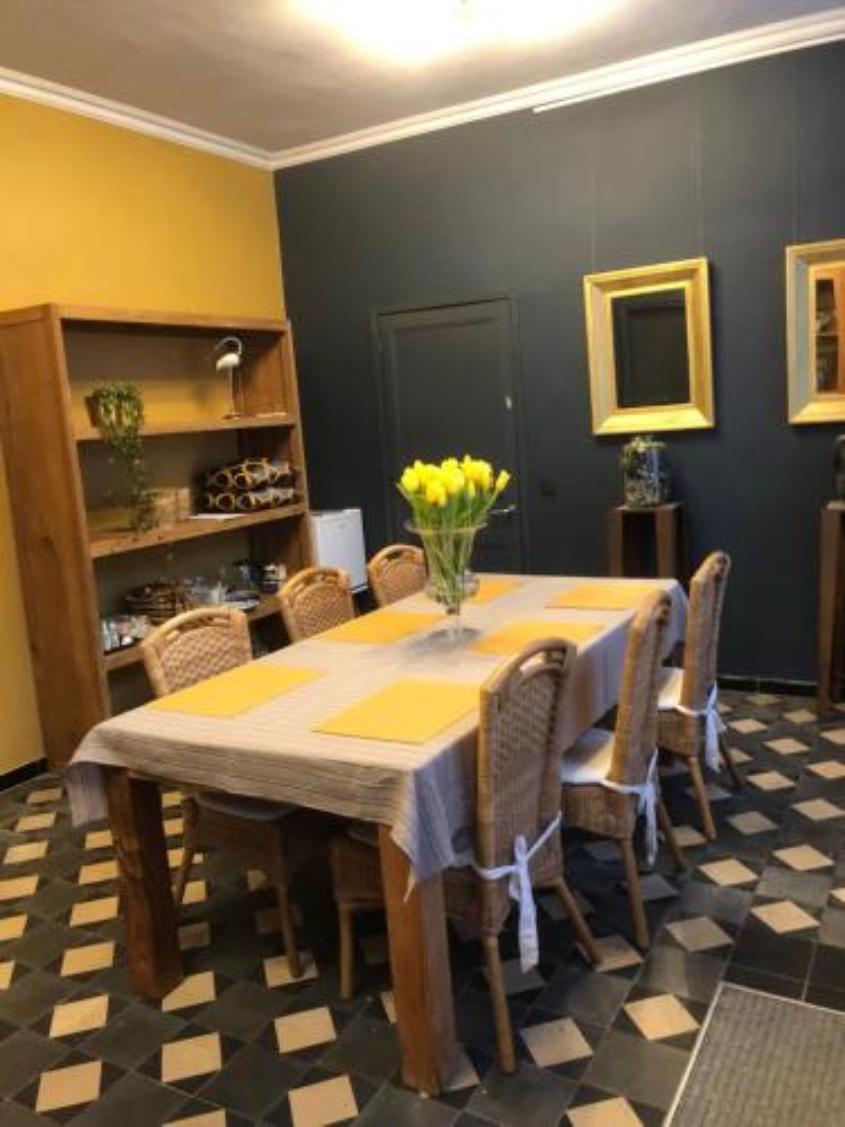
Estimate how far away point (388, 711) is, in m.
2.156
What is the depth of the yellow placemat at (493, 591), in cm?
353.5
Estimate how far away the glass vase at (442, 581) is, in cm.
276.2
